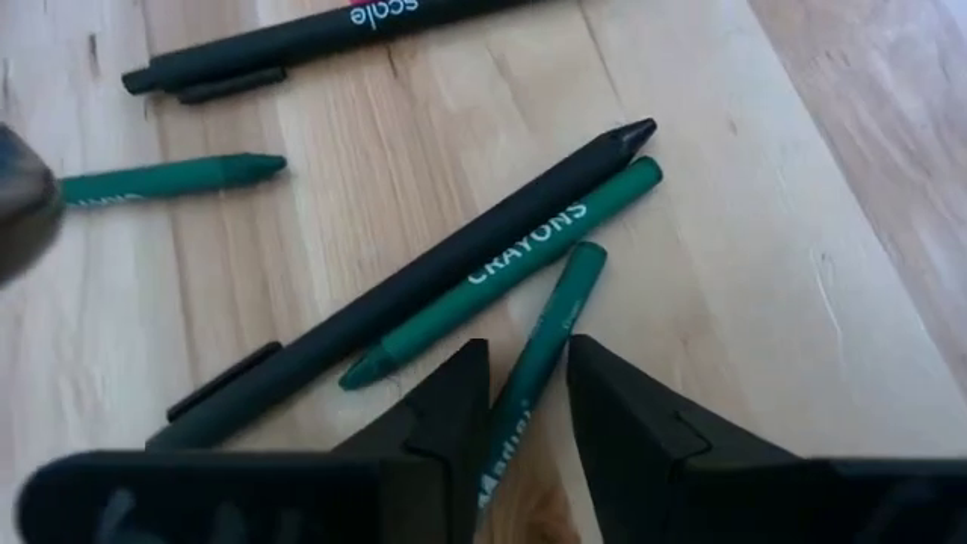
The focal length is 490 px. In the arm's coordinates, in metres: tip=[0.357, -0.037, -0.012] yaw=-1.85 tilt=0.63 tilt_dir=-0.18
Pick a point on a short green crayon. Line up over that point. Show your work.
Short green crayon: pixel (543, 351)
Spot straight below the gripper: (532, 362)
Offset right in the picture ≈ 0.002 m
Offset up in the picture ≈ 0.002 m
Picture right, in the arm's axes = (cos(yaw), sin(yaw)) = (cos(-1.85), sin(-1.85)) = (-0.276, -0.961)
Picture up, in the arm's axes = (-sin(yaw), cos(yaw)) = (0.961, -0.276)
Move = offset right × picture right + offset up × picture up = 0.002 × (-0.276, -0.961) + 0.002 × (0.961, -0.276) = (0.001, -0.002) m
New position = tip + move = (0.357, -0.037) + (0.001, -0.002) = (0.358, -0.039) m
Length of the move = √(0.001² + (-0.002)²) = 0.002 m
Lined up to begin with (within 0.02 m)? 0.002 < 0.02, so yes
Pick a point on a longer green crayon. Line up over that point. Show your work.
Longer green crayon: pixel (506, 275)
Spot straight below the gripper: (532, 362)
Offset right in the picture ≈ -0.006 m
Offset up in the picture ≈ 0.019 m
Picture right, in the arm's axes = (cos(yaw), sin(yaw)) = (cos(-1.85), sin(-1.85)) = (-0.276, -0.961)
Picture up, in the arm's axes = (-sin(yaw), cos(yaw)) = (0.961, -0.276)
Move = offset right × picture right + offset up × picture up = -0.006 × (-0.276, -0.961) + 0.019 × (0.961, -0.276) = (0.020, 0.001) m
New position = tip + move = (0.357, -0.037) + (0.020, 0.001) = (0.377, -0.036) m
Length of the move = √(0.020² + 0.001²) = 0.02002 m
Lined up to begin with (within 0.02 m)? 0.02002 ≥ 0.02, so no
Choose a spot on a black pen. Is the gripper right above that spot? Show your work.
Black pen: pixel (410, 287)
Spot straight below the gripper: (532, 362)
Offset right in the picture ≈ -0.027 m
Offset up in the picture ≈ 0.016 m
Picture right, in the arm's axes = (cos(yaw), sin(yaw)) = (cos(-1.85), sin(-1.85)) = (-0.276, -0.961)
Picture up, in the arm's axes = (-sin(yaw), cos(yaw)) = (0.961, -0.276)
Move = offset right × picture right + offset up × picture up = -0.027 × (-0.276, -0.961) + 0.016 × (0.961, -0.276) = (0.023, 0.022) m
New position = tip + move = (0.357, -0.037) + (0.023, 0.022) = (0.380, -0.015) m
Length of the move = √(0.023² + 0.022²) = 0.032 m
Lined up (within 0.02 m)? 0.032 ≥ 0.02, so no
